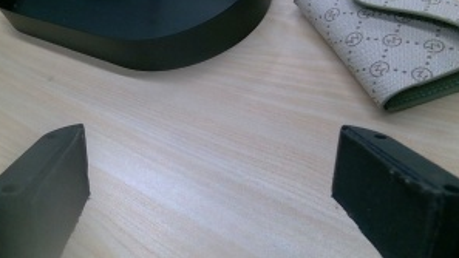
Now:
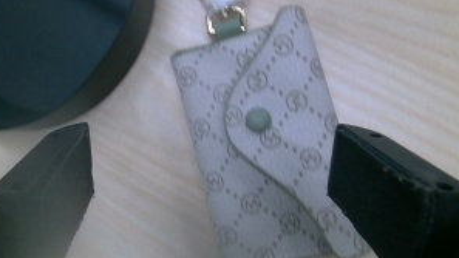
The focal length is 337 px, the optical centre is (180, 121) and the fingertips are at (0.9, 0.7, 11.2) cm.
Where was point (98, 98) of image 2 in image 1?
[235, 40]
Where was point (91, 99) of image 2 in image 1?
[229, 40]
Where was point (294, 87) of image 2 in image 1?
out of view
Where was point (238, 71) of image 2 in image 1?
out of view
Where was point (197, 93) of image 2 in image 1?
out of view
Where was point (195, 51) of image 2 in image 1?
out of view
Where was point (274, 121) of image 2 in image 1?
out of view
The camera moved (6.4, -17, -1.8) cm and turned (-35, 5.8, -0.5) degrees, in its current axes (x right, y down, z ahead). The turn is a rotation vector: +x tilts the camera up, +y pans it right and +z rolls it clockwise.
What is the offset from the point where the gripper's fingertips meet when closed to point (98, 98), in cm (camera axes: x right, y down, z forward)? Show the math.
Match in image 1: (235, 40)
Lens distortion: small
Without the rotation = (235, 40) rotated by (35, -5.8, 0.5) degrees = (219, -255)
Shift in y = -255 - 98 = -353 px
Pixels from centre = -255 - 121 = -376 px
Depth = (focal length * move down - pixels from centre * move ahead) / shift = (337 * (-17) - (-376) * (-1.8)) / (-353) = (-5729 - 676.8) / (-353) = -6405.8 / (-353) = 18.1 cm
Right of the camera = (x - centre x) * depth / focal length = (98 - 180) * 18.1 / 337 = -4.4 cm
Down from the camera = (y - centre y) * depth / focal length = (98 - 121) * 18.1 / 337 = -1.2 cm
From the fingertips = (right, down, depth) - fingertips = (-4.4, -1.2, 18.1) - (0.9, 0.7, 11.2) = (-5.3, -1.9, 6.9) cm
Between the fingers? no
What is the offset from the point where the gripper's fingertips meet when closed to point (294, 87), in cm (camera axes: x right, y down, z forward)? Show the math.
Match in image 1: out of view, so can't triangulate
Depth by eye ~ 13.9 cm
Right of the camera = (x - centre x) * depth / focal length = (294 - 180) * 13.9 / 337 = 4.7 cm
Down from the camera = (y - centre y) * depth / focal length = (87 - 121) * 13.9 / 337 = -1.4 cm
From the fingertips = (right, down, depth) - fingertips = (4.7, -1.4, 13.9) - (0.9, 0.7, 11.2) = (3.8, -2.1, 2.7) cm
Between the fingers? no
